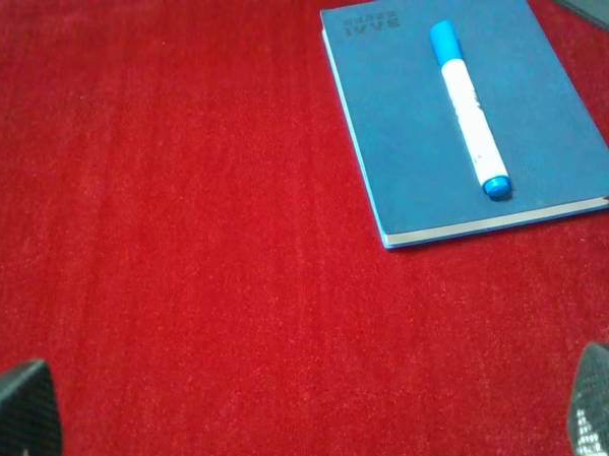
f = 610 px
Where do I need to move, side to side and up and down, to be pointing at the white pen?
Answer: right 0.114 meters and up 0.002 meters
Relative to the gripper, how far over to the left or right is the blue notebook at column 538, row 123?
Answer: right 0.161 meters
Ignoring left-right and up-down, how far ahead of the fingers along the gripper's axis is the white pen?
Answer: around 0.300 meters
